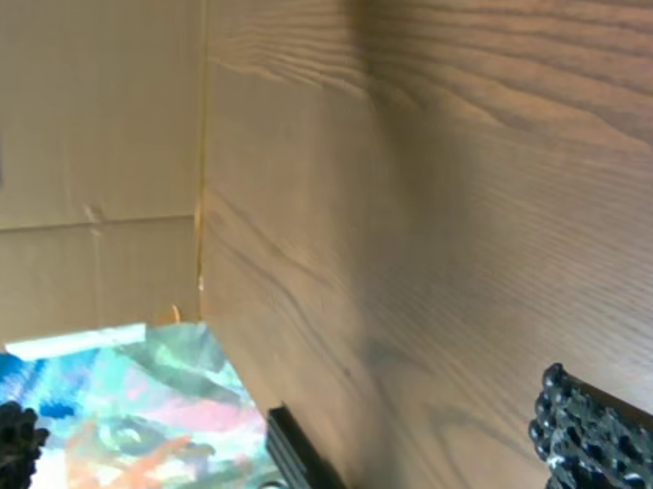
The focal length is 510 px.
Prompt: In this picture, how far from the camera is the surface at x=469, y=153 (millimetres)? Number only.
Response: 329

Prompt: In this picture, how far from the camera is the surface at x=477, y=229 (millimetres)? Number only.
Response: 330

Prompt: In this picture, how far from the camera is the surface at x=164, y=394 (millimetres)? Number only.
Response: 974

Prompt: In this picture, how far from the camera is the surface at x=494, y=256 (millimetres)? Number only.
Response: 320

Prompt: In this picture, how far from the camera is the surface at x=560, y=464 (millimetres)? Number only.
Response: 93

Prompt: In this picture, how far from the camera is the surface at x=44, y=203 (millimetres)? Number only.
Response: 740

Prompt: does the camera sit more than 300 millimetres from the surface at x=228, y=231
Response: Yes

